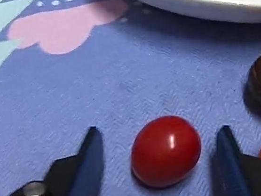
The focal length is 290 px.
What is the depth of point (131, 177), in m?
0.126
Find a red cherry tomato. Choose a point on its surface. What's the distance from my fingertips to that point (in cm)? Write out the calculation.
Where the fingertips would meet: pixel (159, 135), depth ≈ 13.1 cm
Red cherry tomato: pixel (166, 151), depth ≈ 11.0 cm
Ahead = object depth - fingertip depth = 11.0 - 13.1 = -2.1 cm
Right of the fingertips ≈ 0.3 cm
Down from the fingertips ≈ 0.1 cm
Straight-line distance = sqrt(ahead^2 + right^2 + down^2) = sqrt((-2.1)^2 + 0.3^2 + 0.1^2) = 2.1 cm
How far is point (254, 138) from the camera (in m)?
0.137
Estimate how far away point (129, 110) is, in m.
0.150
